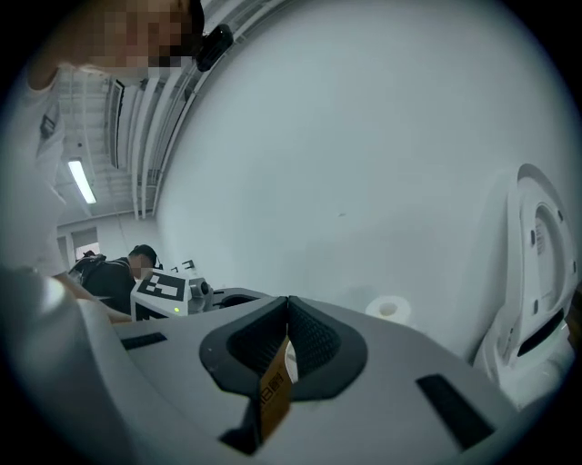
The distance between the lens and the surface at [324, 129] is 43.6 cm.
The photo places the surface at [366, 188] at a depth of 41.0 cm.
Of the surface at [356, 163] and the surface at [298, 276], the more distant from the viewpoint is the surface at [298, 276].
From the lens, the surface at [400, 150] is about 32.7 cm away.
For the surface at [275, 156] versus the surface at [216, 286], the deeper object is the surface at [216, 286].
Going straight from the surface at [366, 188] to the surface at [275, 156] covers 39.5 cm.
